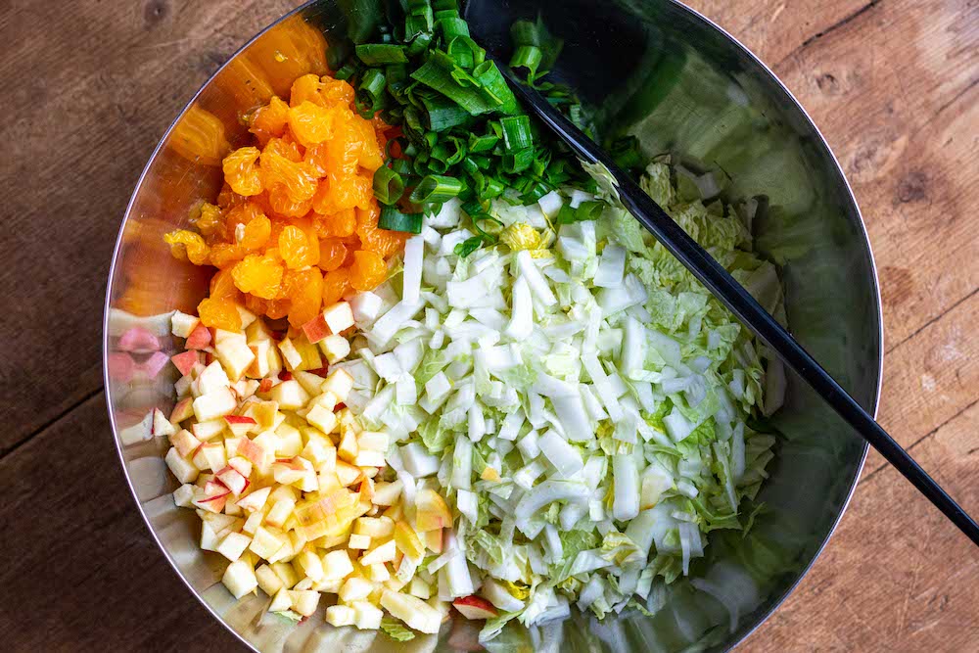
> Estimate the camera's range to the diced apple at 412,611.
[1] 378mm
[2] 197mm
[1] 378mm
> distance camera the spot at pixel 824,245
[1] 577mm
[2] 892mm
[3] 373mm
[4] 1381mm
[3] 373mm
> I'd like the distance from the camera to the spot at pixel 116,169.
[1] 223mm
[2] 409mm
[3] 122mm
[2] 409mm
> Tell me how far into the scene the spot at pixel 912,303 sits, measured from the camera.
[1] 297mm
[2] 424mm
[2] 424mm
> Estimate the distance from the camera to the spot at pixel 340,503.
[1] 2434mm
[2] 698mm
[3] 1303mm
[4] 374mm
[4] 374mm
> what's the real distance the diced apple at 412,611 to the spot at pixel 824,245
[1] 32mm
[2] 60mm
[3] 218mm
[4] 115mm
[3] 218mm
